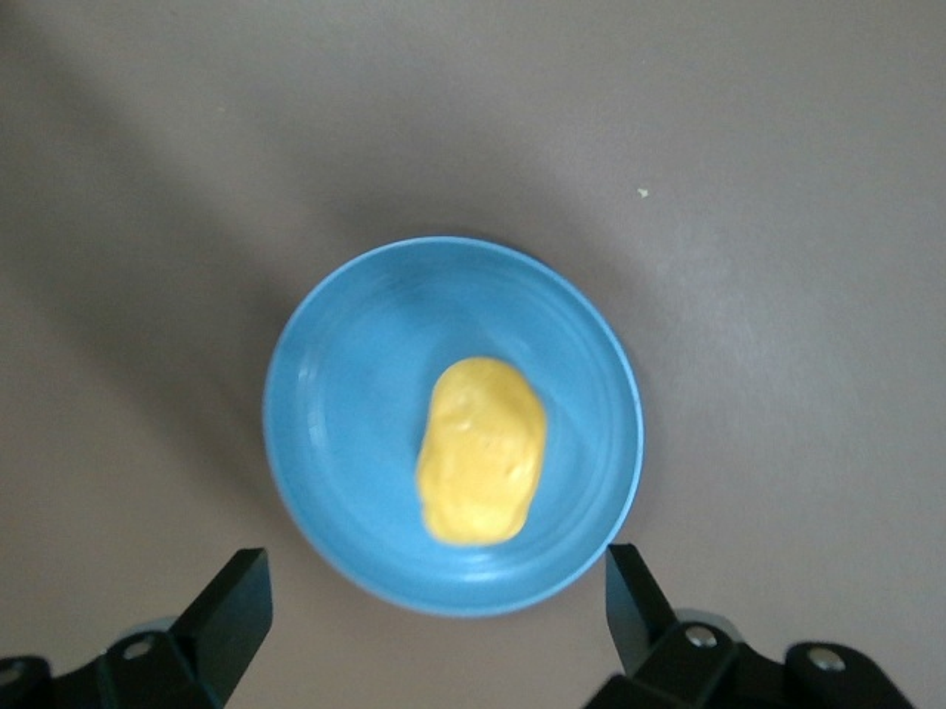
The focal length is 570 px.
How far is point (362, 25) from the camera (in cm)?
29.2
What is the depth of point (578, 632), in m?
0.312
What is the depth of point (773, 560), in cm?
28.6
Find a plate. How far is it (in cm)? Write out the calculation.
Location: (424, 303)
Edges: (315, 288), (590, 563)
Apparent span = √((590 - 315)² + (563 - 288)²) = 389 px
True span ≈ 19.5 cm
Distance from the camera = focal length × true span / apparent span = 570 × 19.5 / 389 = 28.6 cm
